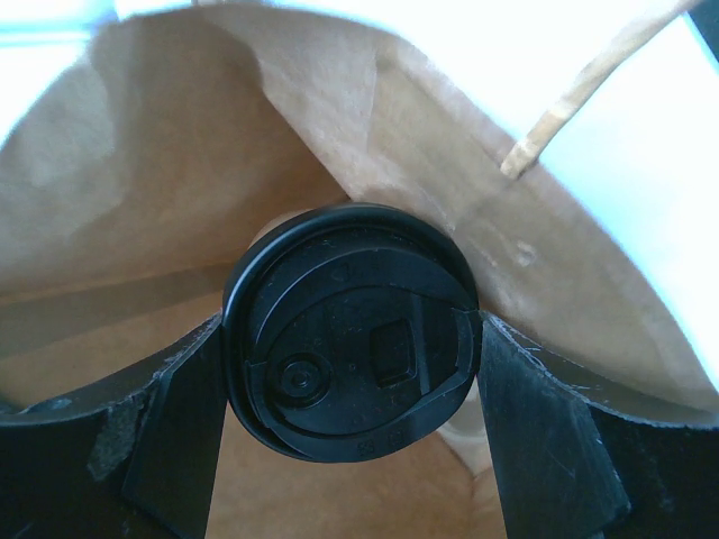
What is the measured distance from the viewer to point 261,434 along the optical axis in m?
0.123

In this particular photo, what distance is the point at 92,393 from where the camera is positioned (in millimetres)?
83

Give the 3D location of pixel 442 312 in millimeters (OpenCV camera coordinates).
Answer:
(23, 14, 126)

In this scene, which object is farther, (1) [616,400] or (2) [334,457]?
(2) [334,457]

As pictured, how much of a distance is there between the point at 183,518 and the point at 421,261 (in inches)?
3.35

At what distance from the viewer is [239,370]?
0.394 feet

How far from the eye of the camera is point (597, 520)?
0.239 feet

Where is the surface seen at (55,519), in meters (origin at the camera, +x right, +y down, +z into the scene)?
(-0.043, 0.036, 0.061)

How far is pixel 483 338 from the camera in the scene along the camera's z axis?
0.134 meters

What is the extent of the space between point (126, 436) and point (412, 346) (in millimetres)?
76

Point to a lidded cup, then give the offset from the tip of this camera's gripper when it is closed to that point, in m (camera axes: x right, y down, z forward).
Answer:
(351, 366), offset (-0.001, 0.010, -0.028)

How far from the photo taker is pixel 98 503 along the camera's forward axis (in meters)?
0.067

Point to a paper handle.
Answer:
(562, 112)

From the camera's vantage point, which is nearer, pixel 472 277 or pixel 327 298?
pixel 327 298

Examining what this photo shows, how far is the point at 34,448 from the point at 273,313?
2.52 inches

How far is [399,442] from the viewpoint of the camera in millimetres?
129

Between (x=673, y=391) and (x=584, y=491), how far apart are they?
0.039 metres

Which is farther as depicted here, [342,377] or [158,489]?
[342,377]

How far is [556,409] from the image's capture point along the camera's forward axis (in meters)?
0.085
